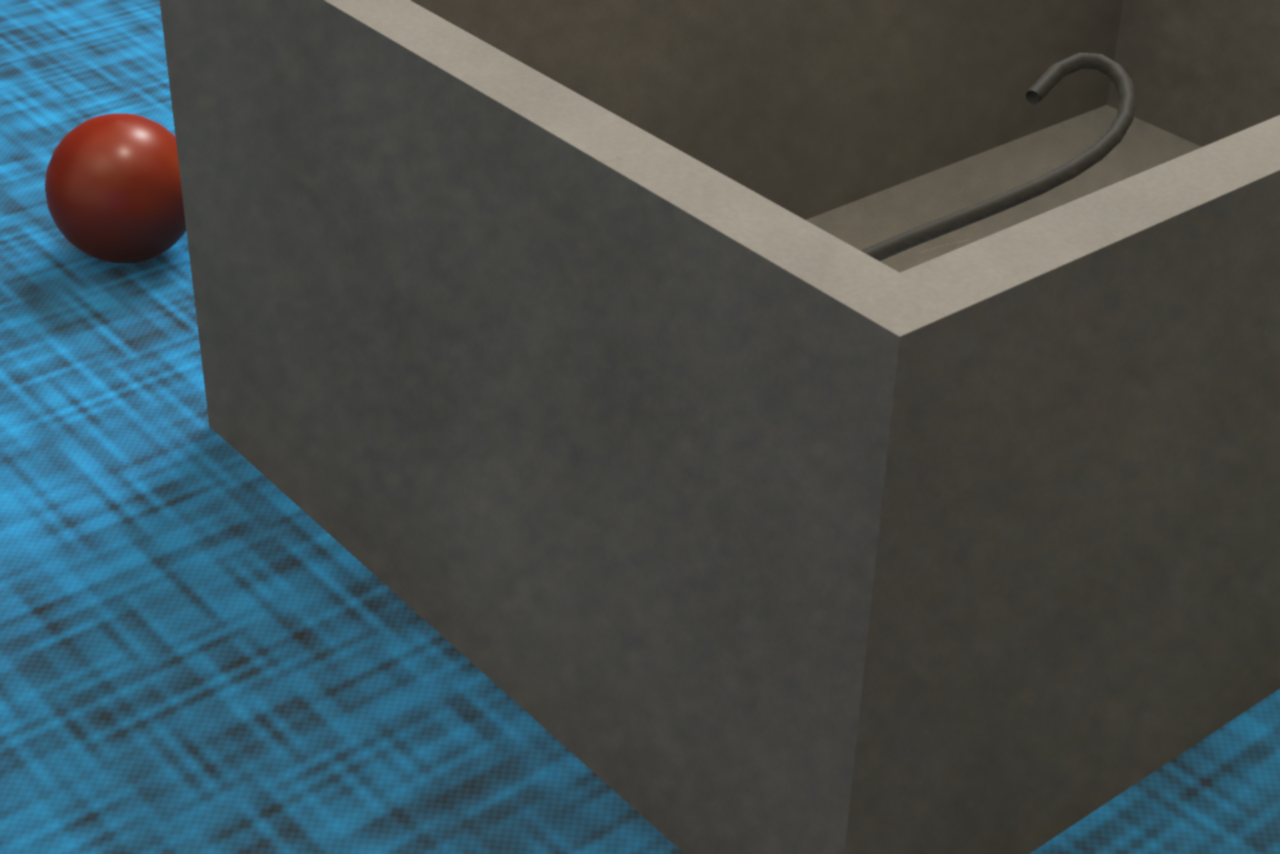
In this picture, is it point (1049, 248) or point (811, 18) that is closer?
point (1049, 248)

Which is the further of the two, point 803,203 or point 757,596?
point 803,203

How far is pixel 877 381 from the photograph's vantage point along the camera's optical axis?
0.261m

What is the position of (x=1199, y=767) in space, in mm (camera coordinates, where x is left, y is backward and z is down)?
(-101, -365, 61)

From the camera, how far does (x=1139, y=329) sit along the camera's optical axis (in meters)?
0.291

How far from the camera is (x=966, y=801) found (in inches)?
12.72

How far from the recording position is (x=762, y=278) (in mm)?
273

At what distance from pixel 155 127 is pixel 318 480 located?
0.130 m

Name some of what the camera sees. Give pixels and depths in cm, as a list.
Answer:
- ball [117,188]: 48.5 cm

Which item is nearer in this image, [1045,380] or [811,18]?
[1045,380]

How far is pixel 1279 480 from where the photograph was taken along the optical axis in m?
0.343

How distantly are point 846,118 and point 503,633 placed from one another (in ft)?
0.679

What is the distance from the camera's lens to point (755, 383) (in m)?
0.283

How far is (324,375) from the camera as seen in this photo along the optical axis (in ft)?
1.290

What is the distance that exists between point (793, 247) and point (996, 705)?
0.086m

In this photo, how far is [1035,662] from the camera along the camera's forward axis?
0.317 m

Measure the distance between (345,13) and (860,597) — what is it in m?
0.135

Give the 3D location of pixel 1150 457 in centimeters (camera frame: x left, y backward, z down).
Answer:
(-7.8, -31.1, 0.5)
